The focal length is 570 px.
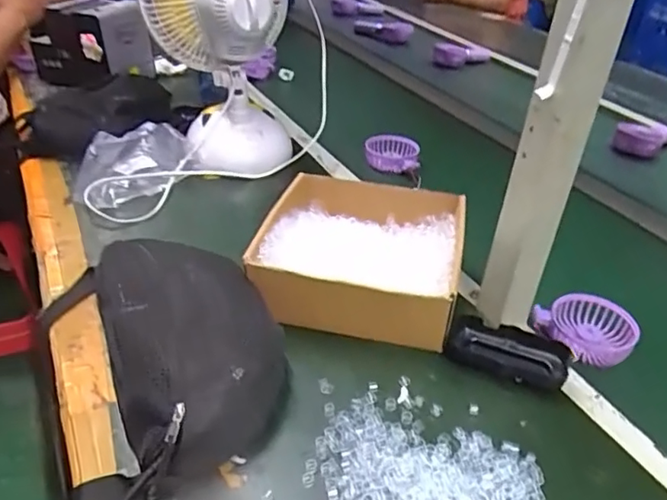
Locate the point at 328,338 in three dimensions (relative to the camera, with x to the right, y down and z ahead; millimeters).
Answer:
(-4, 87, 558)

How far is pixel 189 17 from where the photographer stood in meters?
0.81

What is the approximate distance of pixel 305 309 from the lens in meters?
0.55

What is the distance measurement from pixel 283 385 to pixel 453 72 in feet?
4.23

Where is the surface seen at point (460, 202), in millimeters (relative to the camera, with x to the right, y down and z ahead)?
(148, -55, 659)

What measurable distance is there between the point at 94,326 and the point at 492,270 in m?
0.40

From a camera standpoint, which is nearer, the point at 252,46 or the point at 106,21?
the point at 252,46

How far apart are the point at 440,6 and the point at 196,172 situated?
5.435ft

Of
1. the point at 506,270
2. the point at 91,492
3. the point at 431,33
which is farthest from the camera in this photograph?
the point at 431,33

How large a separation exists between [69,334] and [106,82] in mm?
594

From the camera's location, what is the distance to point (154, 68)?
110.5cm

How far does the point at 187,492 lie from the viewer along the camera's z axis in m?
0.43

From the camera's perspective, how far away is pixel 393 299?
0.52m

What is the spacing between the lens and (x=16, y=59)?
1.17m

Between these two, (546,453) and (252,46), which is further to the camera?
(252,46)

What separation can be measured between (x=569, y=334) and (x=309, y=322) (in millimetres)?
276

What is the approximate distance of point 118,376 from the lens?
0.47 meters

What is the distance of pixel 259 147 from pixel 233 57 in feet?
0.42

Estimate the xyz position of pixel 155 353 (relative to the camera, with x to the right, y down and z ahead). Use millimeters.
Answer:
(-142, 83, 465)

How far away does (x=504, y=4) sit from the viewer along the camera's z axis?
2112 mm

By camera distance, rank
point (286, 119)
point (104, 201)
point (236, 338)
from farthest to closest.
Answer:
point (286, 119), point (104, 201), point (236, 338)

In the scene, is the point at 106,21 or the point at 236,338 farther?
the point at 106,21

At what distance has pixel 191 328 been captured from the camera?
1.558ft
